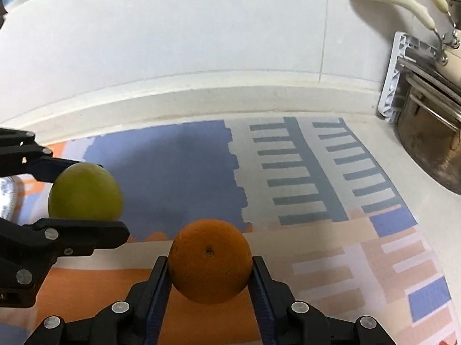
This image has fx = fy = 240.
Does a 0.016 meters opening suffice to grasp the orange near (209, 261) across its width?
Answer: no
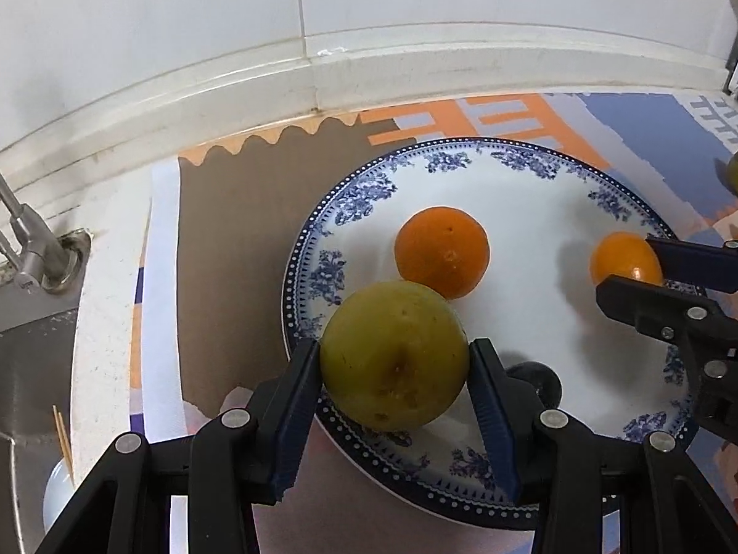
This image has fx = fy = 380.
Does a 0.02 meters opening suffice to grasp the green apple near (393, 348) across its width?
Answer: no
